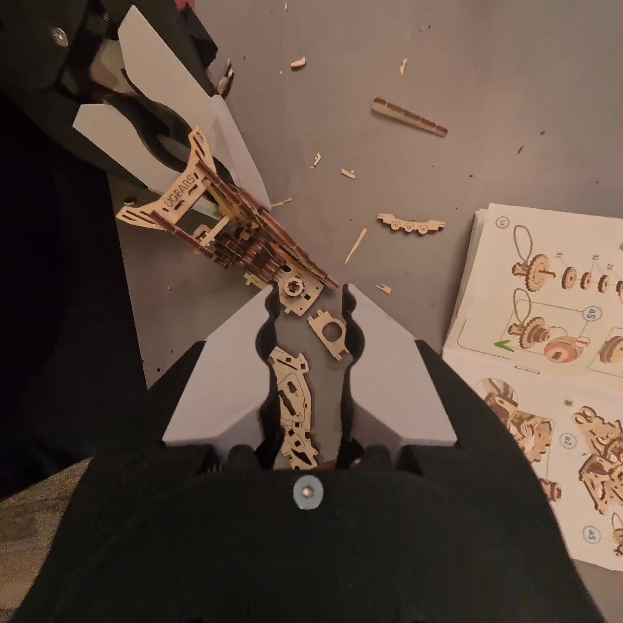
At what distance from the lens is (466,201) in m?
0.165

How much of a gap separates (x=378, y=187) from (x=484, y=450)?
16.5 centimetres

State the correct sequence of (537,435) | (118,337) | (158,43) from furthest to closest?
1. (118,337)
2. (537,435)
3. (158,43)

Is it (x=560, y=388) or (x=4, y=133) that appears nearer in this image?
(x=560, y=388)

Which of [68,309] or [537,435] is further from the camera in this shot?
[68,309]

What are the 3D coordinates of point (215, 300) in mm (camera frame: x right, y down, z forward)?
(-73, -8, 199)

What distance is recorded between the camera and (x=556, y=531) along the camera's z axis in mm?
48

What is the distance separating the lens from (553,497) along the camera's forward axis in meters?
0.134

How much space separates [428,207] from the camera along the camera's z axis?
0.170 meters

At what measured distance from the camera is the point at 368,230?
0.177 metres

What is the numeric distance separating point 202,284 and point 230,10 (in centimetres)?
22.0

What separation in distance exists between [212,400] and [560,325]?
17.4cm

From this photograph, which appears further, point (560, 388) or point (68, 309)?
point (68, 309)

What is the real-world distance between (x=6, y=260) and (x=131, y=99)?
5.98 inches

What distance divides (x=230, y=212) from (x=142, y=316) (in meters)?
0.127

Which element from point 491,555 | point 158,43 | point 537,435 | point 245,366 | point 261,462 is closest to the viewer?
point 491,555

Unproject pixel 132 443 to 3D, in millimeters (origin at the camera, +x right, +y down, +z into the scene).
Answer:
(-42, 31, 61)

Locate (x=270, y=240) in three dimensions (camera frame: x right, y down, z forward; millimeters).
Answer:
(-26, -44, 163)

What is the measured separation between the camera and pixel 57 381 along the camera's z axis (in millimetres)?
229

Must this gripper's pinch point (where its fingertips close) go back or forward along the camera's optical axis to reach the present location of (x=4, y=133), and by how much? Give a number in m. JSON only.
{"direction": "forward", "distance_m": 0.068}

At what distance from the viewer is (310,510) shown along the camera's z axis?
0.047 meters

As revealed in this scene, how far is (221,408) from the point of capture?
69 mm

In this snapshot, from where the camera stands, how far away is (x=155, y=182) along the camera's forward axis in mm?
155

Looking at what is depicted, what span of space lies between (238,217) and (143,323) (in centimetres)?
12.8

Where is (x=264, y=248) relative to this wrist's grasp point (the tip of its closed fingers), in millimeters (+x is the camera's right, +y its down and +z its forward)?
(-29, -23, 4)

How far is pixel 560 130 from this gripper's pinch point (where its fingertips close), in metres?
0.175

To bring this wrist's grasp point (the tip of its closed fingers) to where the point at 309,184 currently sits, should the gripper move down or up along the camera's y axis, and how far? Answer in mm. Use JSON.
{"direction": "up", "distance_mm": 77}
